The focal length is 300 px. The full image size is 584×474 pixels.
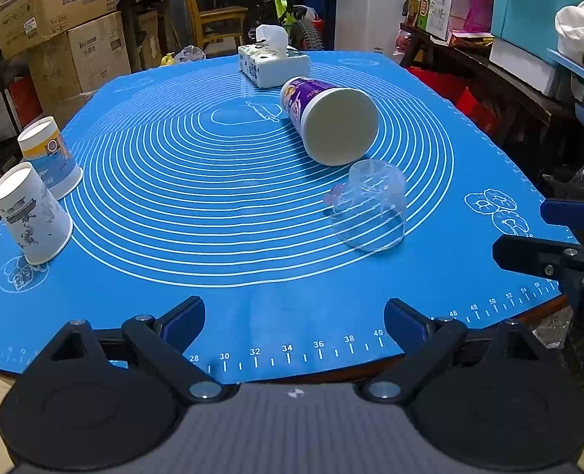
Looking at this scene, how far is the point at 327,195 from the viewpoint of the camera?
0.259 m

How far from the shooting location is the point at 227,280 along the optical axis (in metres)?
0.208

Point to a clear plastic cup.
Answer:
(371, 207)

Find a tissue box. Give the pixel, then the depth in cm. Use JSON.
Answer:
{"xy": [274, 62], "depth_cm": 41.2}

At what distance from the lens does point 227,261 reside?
0.219m

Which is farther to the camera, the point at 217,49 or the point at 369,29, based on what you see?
the point at 217,49

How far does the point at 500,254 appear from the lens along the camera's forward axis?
0.130 meters

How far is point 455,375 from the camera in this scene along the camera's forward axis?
0.059 metres

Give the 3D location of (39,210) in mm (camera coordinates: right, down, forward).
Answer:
(-216, -21, 193)

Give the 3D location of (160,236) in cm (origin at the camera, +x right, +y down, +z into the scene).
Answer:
(-10.8, 0.0, 23.5)

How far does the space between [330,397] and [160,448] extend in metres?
0.036

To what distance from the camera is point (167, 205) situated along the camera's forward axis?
0.261 metres

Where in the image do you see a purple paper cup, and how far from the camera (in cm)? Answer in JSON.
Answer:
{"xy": [329, 119], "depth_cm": 26.0}

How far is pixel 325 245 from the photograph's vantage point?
22.8 centimetres

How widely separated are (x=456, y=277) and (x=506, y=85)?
71.0cm

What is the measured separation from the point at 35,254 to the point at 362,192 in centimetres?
28.5

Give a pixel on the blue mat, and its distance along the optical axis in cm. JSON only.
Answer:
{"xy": [214, 207], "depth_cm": 25.9}

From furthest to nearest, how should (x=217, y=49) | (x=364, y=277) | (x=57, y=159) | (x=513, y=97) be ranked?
(x=217, y=49), (x=513, y=97), (x=57, y=159), (x=364, y=277)

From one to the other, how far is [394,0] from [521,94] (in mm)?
962

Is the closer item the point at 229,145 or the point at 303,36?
the point at 229,145

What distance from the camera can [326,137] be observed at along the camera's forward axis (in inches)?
10.61
